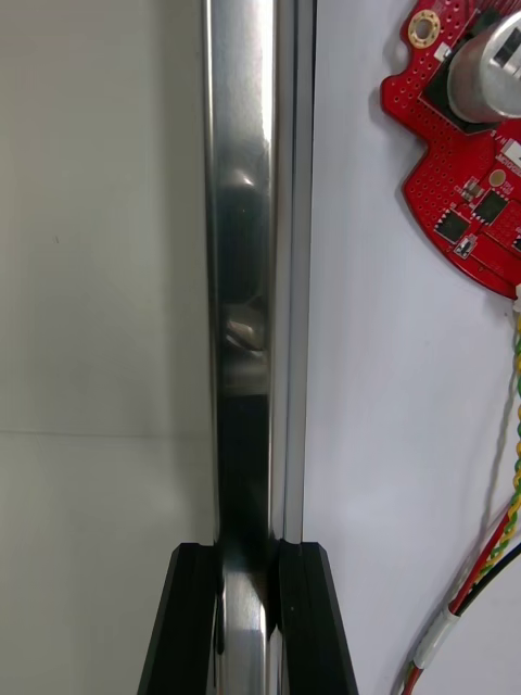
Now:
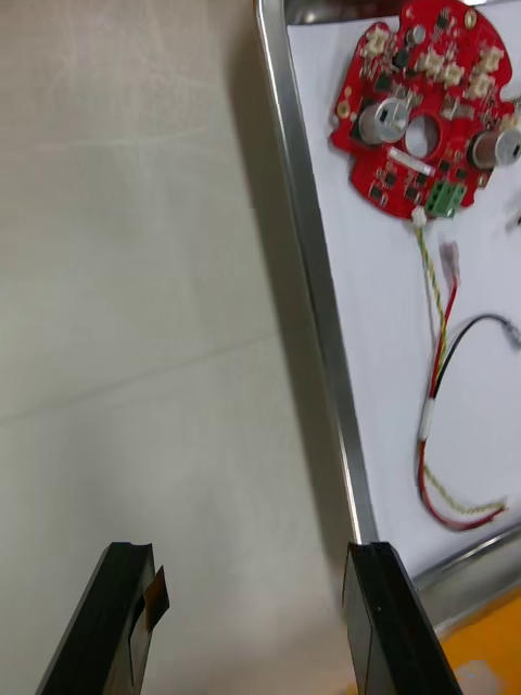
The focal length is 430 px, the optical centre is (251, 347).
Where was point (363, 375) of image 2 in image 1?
out of view
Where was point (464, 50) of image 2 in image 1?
out of view
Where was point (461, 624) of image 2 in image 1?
out of view
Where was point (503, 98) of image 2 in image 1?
out of view
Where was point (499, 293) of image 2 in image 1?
out of view
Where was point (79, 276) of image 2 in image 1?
out of view
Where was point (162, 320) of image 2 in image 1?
out of view
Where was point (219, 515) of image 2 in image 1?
out of view
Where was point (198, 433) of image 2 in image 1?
out of view
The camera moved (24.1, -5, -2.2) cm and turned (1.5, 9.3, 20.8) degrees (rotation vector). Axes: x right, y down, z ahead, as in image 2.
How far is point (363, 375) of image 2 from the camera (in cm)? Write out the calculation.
In image 1: out of view, so can't triangulate
Depth by eye ≈ 22.4 cm
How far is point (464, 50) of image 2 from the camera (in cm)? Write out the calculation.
In image 1: out of view, so can't triangulate
Depth by eye ≈ 18.7 cm
